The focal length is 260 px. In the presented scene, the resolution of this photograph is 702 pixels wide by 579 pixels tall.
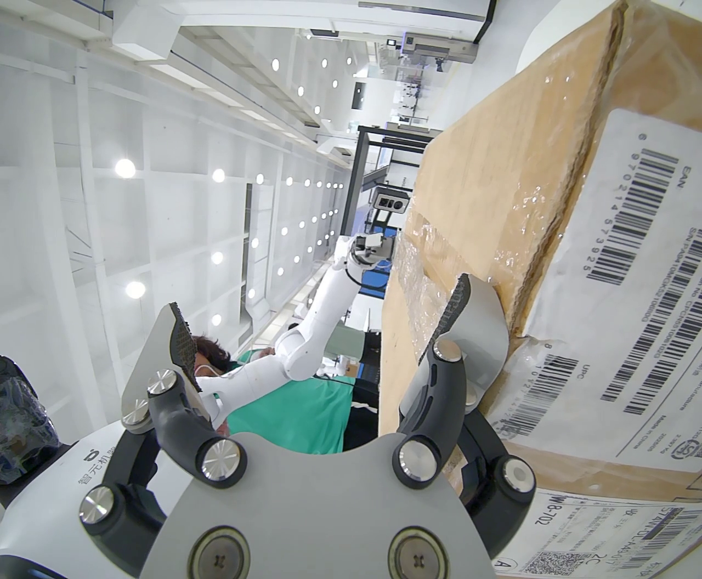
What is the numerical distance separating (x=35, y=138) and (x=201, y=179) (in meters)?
2.058

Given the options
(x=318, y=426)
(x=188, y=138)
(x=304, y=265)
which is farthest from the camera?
(x=304, y=265)

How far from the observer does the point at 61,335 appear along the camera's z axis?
105.36 inches

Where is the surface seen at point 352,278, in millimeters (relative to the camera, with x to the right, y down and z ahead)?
(44, -14, 576)

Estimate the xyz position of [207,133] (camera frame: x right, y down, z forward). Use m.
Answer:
(-1.868, -2.339, 3.999)

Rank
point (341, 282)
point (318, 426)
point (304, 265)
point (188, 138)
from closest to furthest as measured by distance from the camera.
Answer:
point (341, 282)
point (318, 426)
point (188, 138)
point (304, 265)

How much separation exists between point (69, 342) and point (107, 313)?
505 mm

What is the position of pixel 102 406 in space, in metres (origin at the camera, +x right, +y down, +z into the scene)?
(-2.851, 1.513, 3.314)

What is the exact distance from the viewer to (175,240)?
392.8 centimetres

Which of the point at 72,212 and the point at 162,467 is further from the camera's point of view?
the point at 72,212

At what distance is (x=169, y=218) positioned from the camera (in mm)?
3739

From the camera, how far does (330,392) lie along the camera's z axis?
897 millimetres

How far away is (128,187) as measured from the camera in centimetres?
311.4

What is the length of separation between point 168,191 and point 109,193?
0.768 m

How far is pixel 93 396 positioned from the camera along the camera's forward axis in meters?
3.161

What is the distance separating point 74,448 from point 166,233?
399.9 cm

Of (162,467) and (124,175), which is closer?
(162,467)

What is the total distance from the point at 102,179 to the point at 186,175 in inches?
44.48

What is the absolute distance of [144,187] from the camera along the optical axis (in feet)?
10.862

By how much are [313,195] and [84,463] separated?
7.046 metres

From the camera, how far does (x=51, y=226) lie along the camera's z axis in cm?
239.2

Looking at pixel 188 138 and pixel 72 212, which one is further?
pixel 188 138

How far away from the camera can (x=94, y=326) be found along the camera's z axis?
308.5cm
